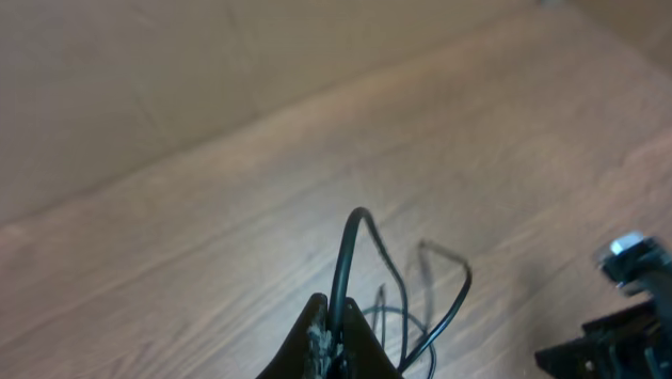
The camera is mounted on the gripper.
1. What depth would a depth sensor at the camera report for the spot at pixel column 539, row 250? Reply in plain English.
That's 49.8 cm.
2. What depth would a depth sensor at the camera report for the spot at pixel column 137, row 156? Reply in plain English.
That's 52.7 cm.
3. What depth would a depth sensor at the camera report for the spot at pixel column 652, row 221? Reply in plain English.
That's 52.7 cm.
4. What depth would a depth sensor at the camera report for the spot at pixel column 500, row 300? Reply in plain English.
That's 46.3 cm.
